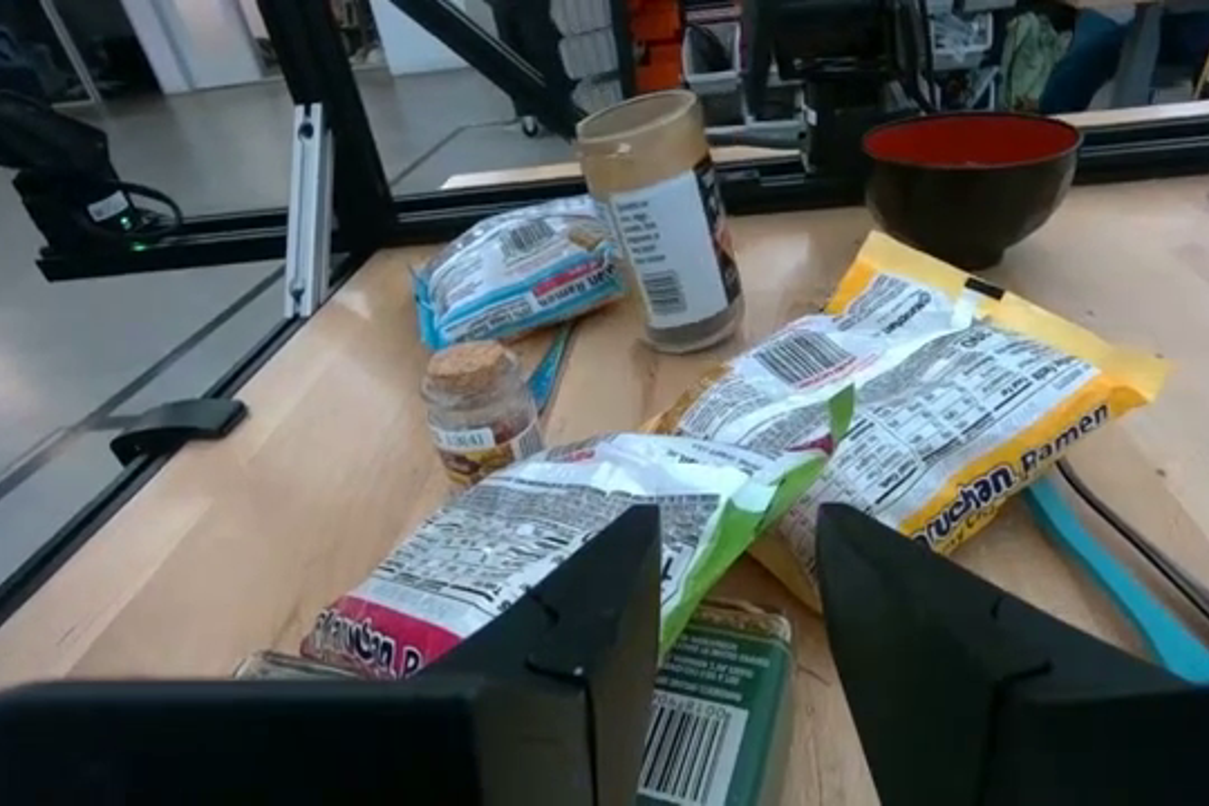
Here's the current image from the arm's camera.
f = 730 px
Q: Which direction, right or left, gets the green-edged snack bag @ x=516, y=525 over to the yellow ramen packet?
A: right
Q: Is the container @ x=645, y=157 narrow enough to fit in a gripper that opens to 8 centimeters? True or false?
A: true
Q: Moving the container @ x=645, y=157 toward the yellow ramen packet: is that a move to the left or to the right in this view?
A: right
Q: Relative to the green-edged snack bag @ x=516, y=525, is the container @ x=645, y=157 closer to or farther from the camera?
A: farther
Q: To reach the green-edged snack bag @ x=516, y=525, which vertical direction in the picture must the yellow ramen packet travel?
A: down
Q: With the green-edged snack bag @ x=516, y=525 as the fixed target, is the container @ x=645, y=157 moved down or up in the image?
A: down
